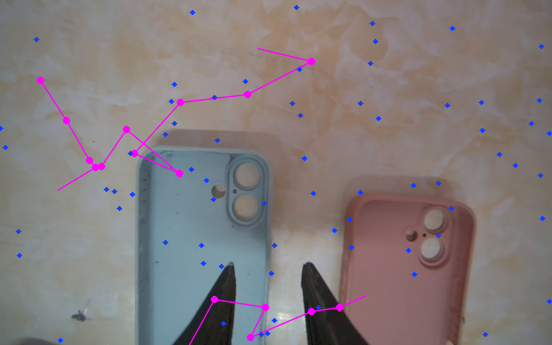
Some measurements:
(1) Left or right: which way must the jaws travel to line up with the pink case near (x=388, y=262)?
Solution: right
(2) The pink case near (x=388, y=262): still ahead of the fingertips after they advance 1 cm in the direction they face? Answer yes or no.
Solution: Yes.
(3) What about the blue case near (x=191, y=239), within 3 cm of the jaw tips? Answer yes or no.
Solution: No.
